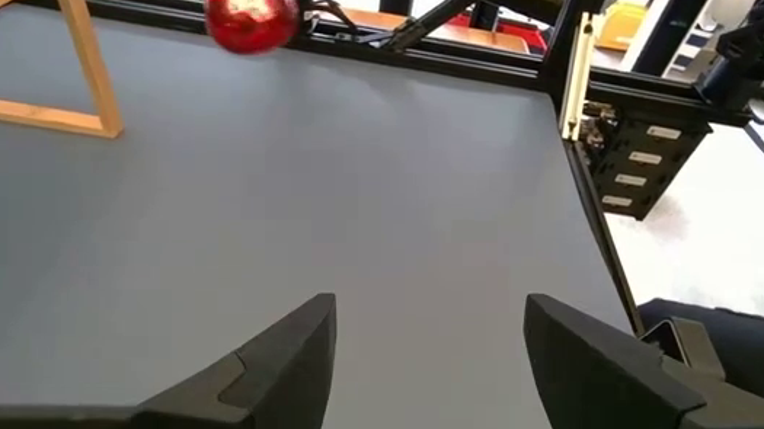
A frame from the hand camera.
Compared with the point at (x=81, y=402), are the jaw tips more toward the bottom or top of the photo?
The jaw tips are closer to the top edge than the point at (x=81, y=402).
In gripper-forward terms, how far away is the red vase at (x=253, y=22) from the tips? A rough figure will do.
27 cm.
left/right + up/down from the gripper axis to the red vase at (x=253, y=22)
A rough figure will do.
Move 10 cm to the left and 8 cm up.
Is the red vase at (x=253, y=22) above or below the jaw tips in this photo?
In the photo, the red vase at (x=253, y=22) is above the jaw tips.
